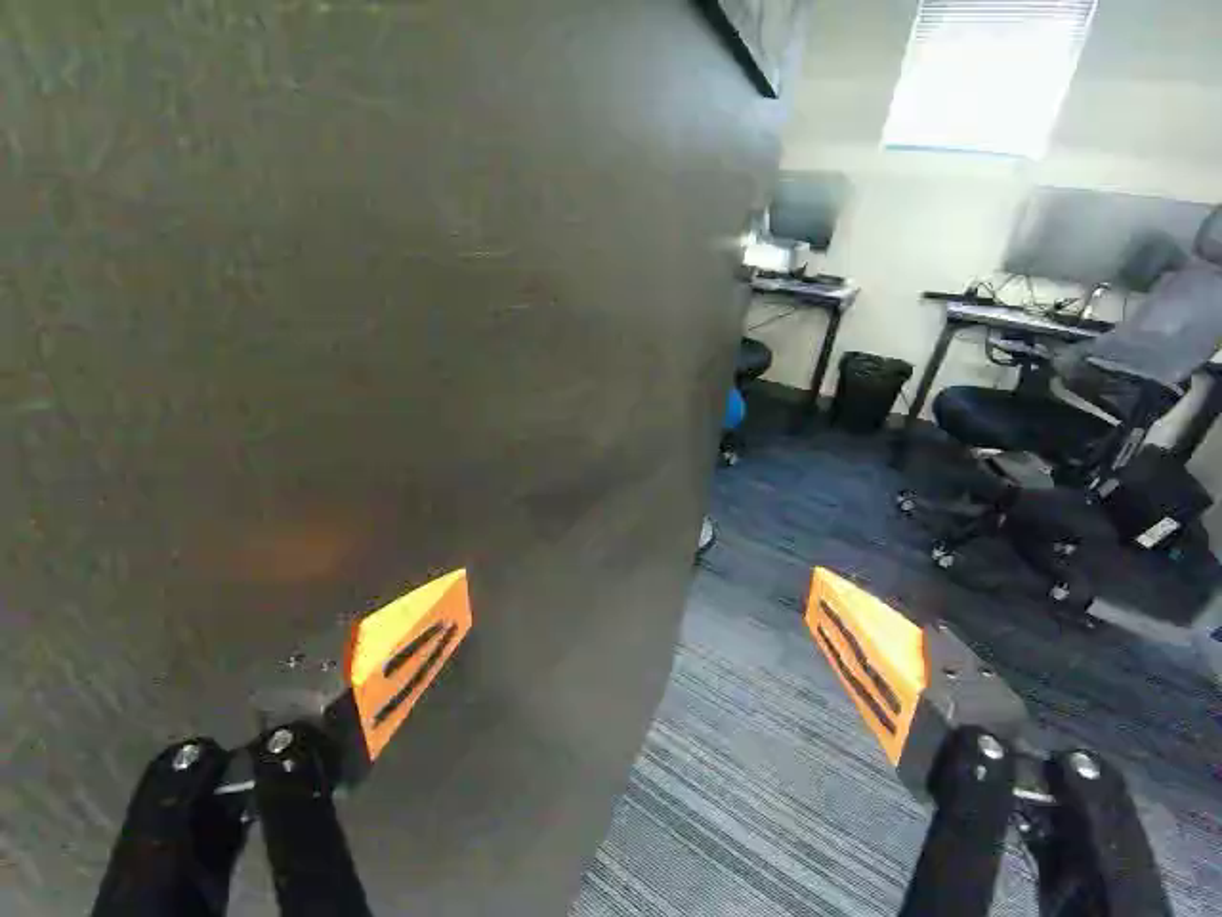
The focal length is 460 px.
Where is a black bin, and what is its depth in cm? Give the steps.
Location: (871, 390)
Edge pixels: (837, 388), (897, 400)
Span in the image = √((897 - 837)² + (400 - 388)²) = 61 px
True span ≈ 33.2 cm
Distance = focal length × true span / span in the image = 460 × 33.2 / 61 = 250.4 cm
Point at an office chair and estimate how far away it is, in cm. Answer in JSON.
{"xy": [1032, 419], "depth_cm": 146.2}
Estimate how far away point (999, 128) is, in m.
2.052
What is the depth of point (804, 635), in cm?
130.1
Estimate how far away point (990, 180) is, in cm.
212.5
